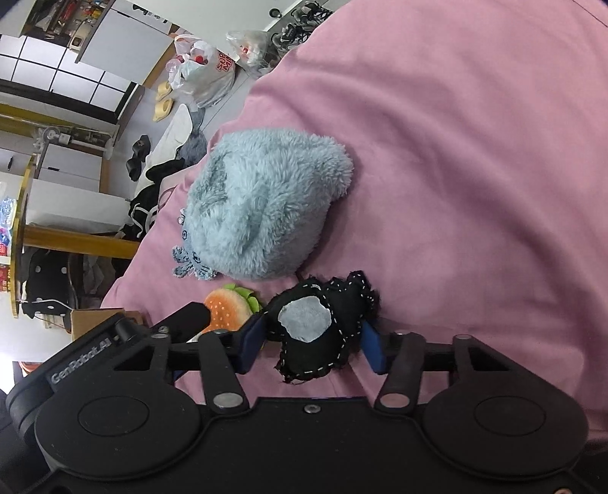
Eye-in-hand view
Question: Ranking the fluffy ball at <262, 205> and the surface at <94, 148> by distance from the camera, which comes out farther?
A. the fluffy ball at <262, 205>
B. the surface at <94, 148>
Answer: B

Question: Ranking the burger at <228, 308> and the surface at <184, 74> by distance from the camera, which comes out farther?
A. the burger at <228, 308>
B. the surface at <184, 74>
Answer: B

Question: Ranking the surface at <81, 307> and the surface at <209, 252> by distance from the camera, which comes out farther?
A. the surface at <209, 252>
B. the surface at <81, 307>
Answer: B

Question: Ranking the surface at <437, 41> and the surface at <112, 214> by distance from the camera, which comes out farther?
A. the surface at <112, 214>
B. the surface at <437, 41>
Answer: A

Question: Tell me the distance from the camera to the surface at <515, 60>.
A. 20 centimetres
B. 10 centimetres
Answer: B

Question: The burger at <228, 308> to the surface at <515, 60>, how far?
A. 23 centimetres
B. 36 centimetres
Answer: A

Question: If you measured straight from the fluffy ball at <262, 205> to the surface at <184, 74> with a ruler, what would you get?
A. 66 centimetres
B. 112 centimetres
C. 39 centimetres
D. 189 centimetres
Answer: B

